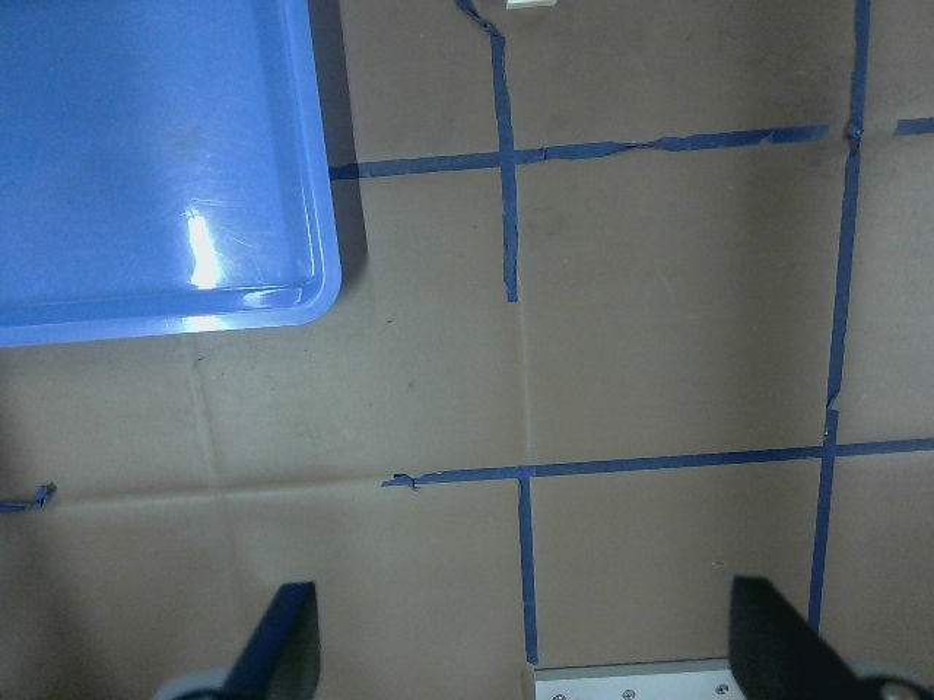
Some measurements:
fingertip distance (the large shallow blue plastic tray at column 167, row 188): 42.1cm
